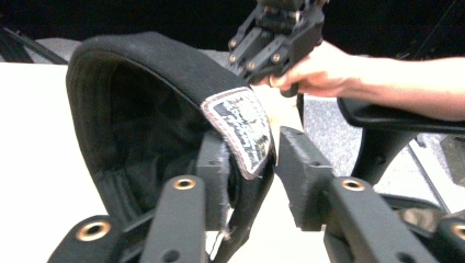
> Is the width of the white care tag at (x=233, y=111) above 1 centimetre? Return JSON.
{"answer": true}
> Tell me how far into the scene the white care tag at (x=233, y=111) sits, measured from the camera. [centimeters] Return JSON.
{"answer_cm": 9.1}
